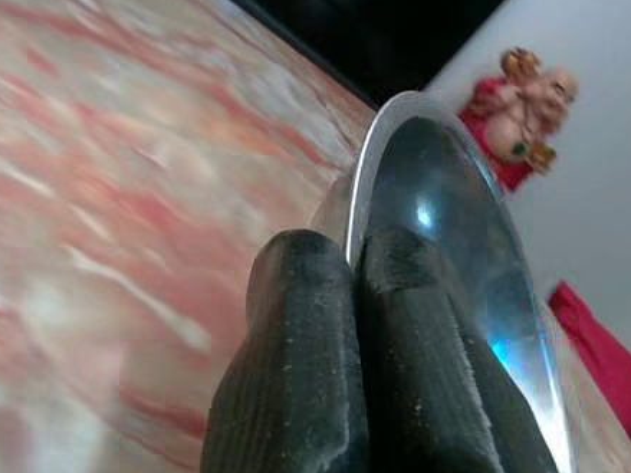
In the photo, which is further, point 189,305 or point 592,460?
point 592,460

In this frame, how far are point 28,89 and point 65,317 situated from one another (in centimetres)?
15.8

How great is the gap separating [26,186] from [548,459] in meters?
0.26

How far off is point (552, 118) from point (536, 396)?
143.3 centimetres

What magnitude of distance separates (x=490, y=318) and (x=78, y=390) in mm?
161

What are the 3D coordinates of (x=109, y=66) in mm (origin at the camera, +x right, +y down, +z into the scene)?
(-145, -119, 402)

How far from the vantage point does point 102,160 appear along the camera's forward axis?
314 mm

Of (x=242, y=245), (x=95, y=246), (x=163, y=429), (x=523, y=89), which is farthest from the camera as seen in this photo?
(x=523, y=89)

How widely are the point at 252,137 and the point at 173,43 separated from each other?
126 millimetres

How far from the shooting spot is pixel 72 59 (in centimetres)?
37.3

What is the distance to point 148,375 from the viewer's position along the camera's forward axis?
230 mm

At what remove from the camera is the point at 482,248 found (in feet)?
0.76

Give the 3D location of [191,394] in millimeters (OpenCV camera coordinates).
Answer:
(-51, 65, 238)

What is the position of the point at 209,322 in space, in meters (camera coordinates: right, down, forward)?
(-0.051, 0.041, 0.278)

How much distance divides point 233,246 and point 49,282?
4.98 inches

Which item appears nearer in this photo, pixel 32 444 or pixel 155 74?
pixel 32 444

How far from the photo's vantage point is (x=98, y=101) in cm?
35.6

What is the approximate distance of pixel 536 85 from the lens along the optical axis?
145.3 cm

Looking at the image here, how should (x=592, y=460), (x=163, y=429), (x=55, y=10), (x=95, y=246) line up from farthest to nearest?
(x=592, y=460), (x=55, y=10), (x=95, y=246), (x=163, y=429)

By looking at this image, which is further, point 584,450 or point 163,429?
point 584,450

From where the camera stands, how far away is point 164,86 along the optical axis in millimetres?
440

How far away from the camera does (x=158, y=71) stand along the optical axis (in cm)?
45.6

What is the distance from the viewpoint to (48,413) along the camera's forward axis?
18.9 centimetres
